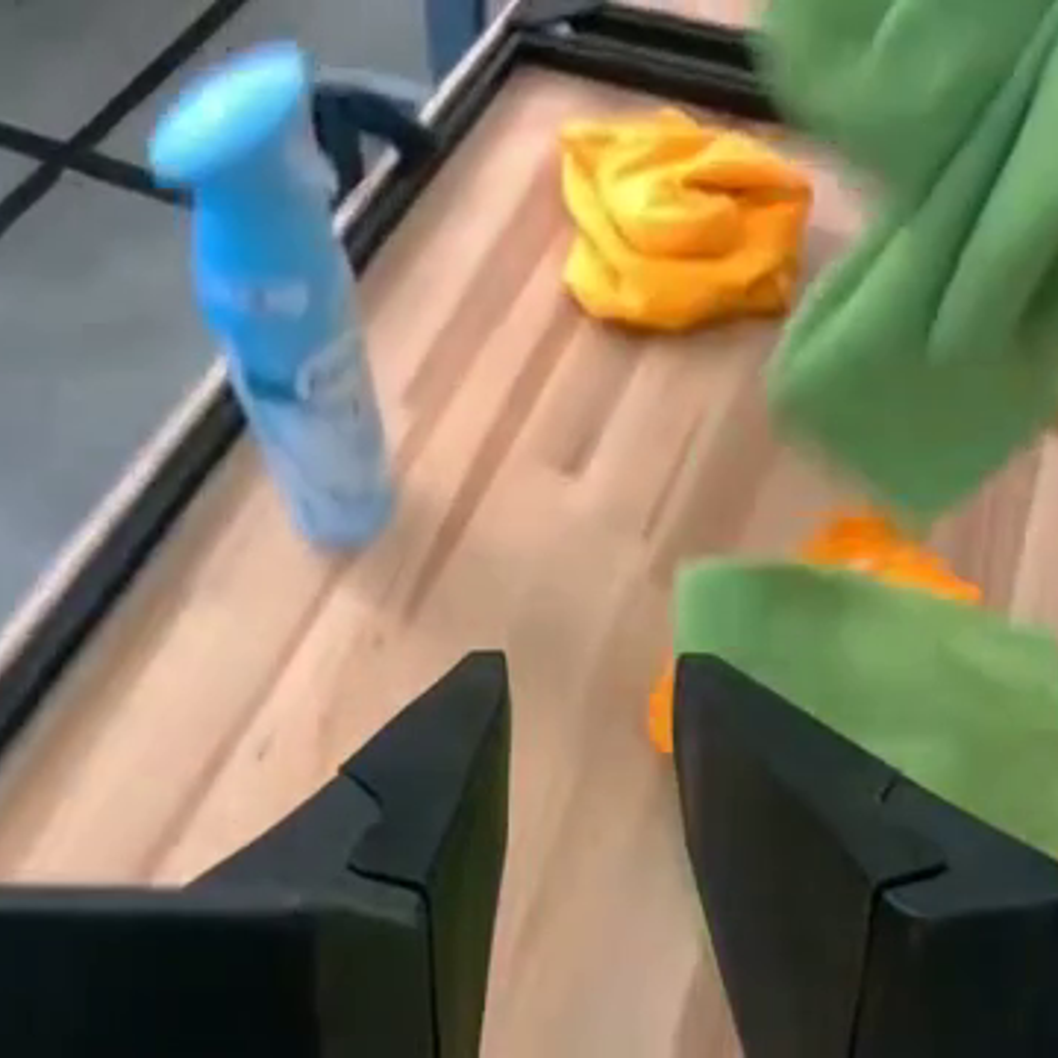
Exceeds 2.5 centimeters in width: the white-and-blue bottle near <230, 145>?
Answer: Yes.
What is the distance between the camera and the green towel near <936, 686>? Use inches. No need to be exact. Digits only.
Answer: 15
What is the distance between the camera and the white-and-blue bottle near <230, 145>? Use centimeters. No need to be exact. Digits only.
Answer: 30
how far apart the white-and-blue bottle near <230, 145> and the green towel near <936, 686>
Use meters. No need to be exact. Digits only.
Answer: 0.33
